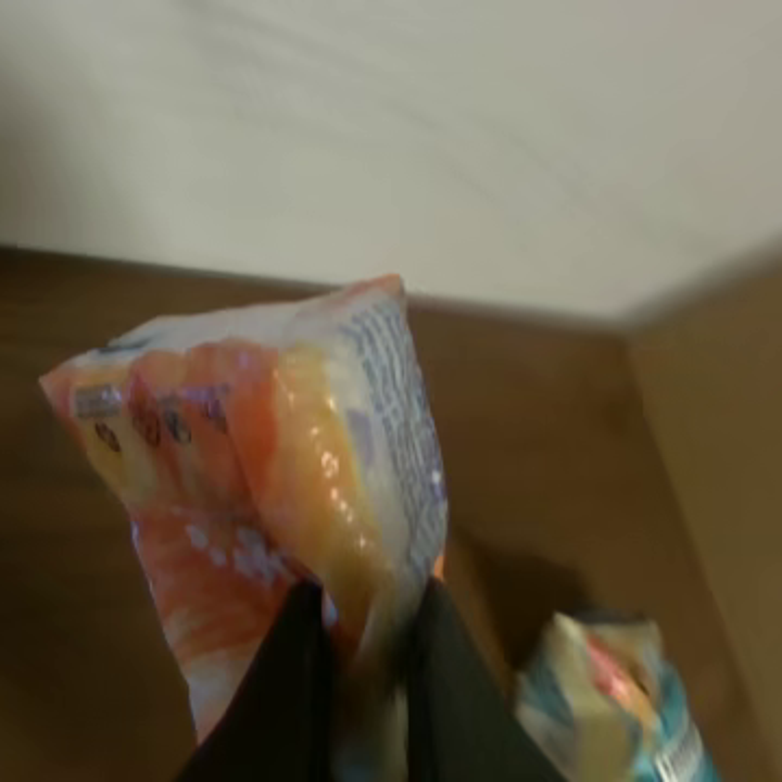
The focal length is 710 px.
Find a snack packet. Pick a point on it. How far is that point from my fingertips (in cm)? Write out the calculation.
Where the fingertips would meet: at (357, 646), depth ≈ 9.5 cm
Snack packet: at (604, 715), depth ≈ 35.9 cm
Forward = object depth − fingertip depth = 35.9 − 9.5 = 26.4 cm
Right of the fingertips ≈ 12.6 cm
Down from the fingertips ≈ 13.3 cm
Distance = √(forward² + right² + down²) = √(26.4² + 12.6² + 13.3²) = 32.1 cm
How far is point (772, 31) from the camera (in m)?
0.326
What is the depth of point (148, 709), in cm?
28.0
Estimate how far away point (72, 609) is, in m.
0.275
